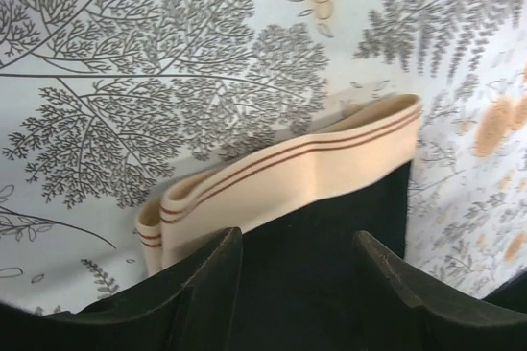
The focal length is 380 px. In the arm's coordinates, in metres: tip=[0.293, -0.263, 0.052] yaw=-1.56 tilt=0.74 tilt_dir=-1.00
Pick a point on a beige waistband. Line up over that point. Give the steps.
Beige waistband: pixel (338, 160)
Where the gripper would land: (266, 216)
Error right in the image ≈ 0.037 m
Error up in the image ≈ 0.019 m
Image right, in the arm's axes = (cos(yaw), sin(yaw)) = (cos(-1.56), sin(-1.56)) = (0.011, -1.000)
Image up, in the arm's axes = (-sin(yaw), cos(yaw)) = (1.000, 0.011)
Move = error right × image right + error up × image up = 0.037 × (0.011, -1.000) + 0.019 × (1.000, 0.011) = (0.019, -0.037) m
New position = tip + move = (0.293, -0.263) + (0.019, -0.037) = (0.312, -0.300) m
Distance to move = √(0.019² + (-0.037)²) = 0.042 m
Already lined up (within 0.02 m)? 0.042 ≥ 0.02, so no
